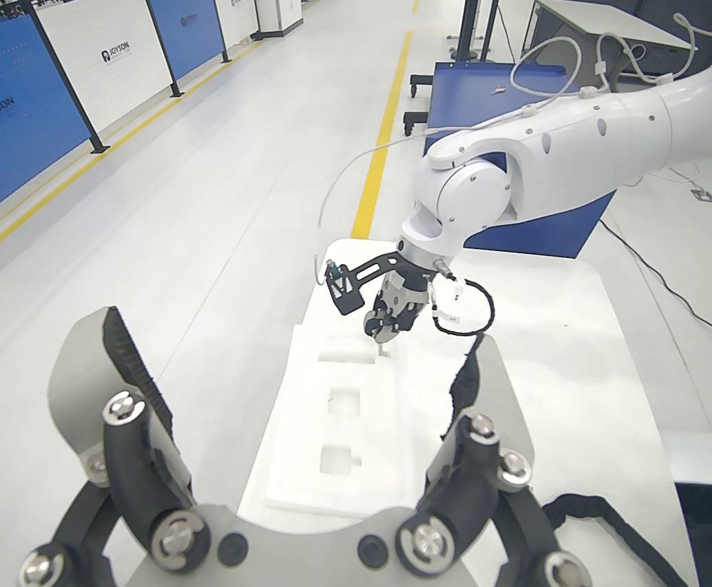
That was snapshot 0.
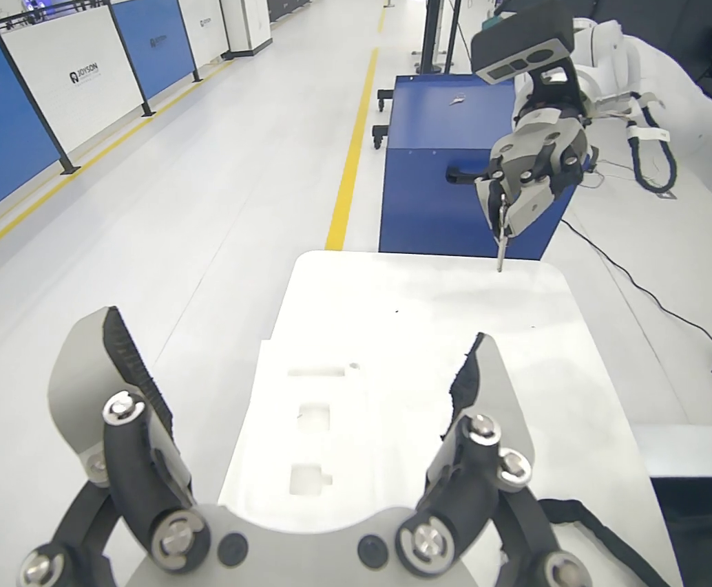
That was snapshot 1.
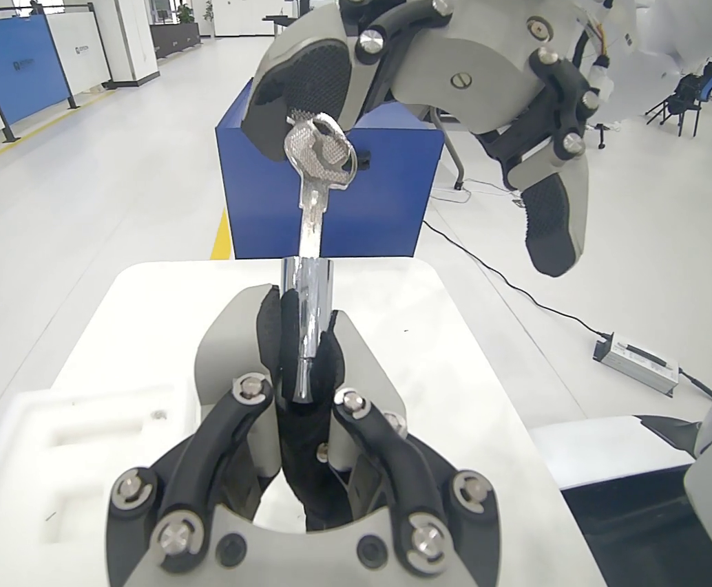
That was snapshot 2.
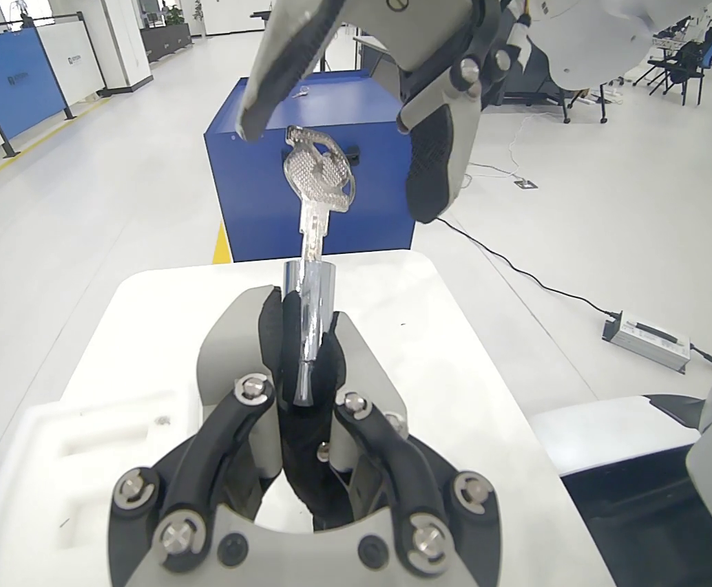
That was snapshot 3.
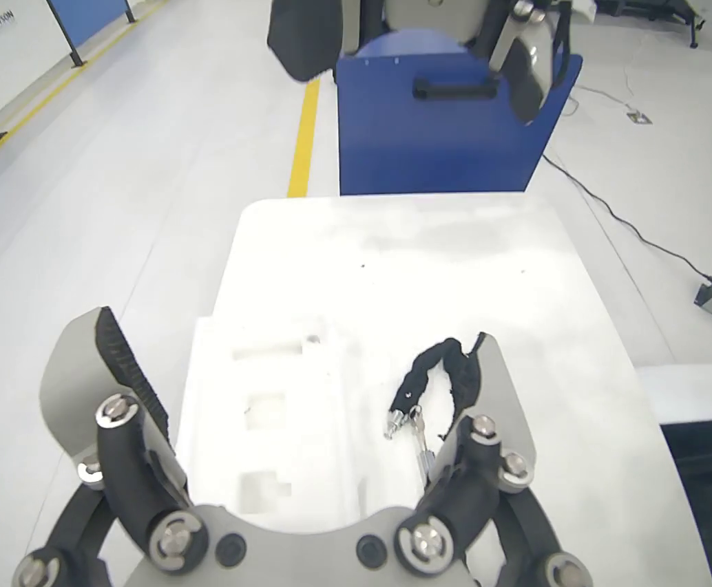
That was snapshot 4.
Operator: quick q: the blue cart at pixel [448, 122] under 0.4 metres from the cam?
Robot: no
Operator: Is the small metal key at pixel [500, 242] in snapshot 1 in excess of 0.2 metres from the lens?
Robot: yes
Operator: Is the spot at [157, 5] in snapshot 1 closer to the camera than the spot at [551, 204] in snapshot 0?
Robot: no
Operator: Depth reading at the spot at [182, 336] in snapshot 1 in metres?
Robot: 1.349 metres
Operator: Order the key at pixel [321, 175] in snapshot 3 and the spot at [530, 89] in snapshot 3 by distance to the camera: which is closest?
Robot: the key at pixel [321, 175] in snapshot 3
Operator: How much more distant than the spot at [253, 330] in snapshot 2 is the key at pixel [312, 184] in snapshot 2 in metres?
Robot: 0.030 metres
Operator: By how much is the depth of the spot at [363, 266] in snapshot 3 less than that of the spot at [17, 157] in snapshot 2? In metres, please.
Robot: 1.850 metres
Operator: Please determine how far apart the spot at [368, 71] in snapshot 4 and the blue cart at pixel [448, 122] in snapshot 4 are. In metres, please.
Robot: 0.175 metres
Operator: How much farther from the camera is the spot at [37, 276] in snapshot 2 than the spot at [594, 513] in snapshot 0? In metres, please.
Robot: 0.931 metres
